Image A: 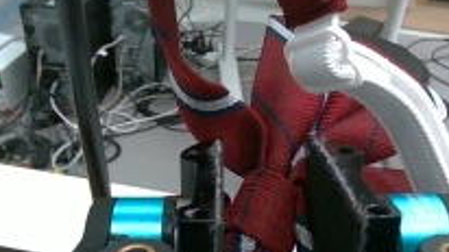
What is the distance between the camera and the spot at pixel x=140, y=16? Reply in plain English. The spot at pixel x=140, y=16 sits about 1.5 metres away.
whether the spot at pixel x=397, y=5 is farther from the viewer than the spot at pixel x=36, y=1 Yep.
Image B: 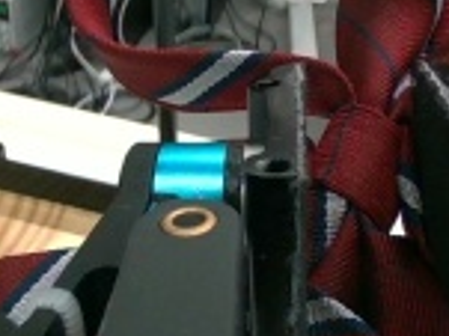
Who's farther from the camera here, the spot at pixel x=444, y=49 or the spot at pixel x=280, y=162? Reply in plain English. The spot at pixel x=444, y=49 lies farther out.
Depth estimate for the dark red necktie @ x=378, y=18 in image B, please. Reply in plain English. 0.1 metres from the camera.
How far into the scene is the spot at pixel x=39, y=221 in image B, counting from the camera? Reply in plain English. Close to 0.3 metres.
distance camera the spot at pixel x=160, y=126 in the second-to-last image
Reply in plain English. Roughly 1.6 metres from the viewpoint.
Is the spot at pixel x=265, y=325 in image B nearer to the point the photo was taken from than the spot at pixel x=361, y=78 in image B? Yep.
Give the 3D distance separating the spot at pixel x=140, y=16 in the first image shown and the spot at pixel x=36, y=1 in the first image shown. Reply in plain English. Straight line: 0.3 metres.
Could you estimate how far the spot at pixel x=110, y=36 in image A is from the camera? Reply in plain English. Somewhere near 1.6 metres.
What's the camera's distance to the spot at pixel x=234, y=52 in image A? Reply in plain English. About 1.8 metres from the camera.
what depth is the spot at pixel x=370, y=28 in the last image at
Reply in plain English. About 0.1 metres from the camera.
